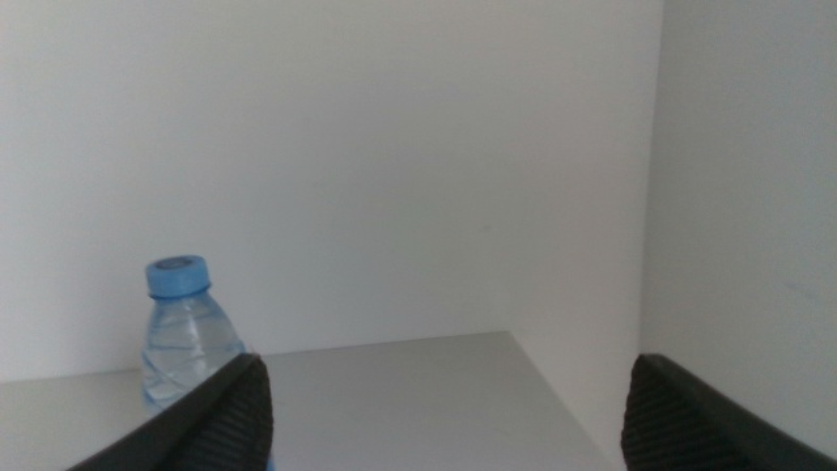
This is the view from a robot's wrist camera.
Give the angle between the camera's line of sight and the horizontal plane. 16 degrees
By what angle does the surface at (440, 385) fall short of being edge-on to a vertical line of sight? 90 degrees
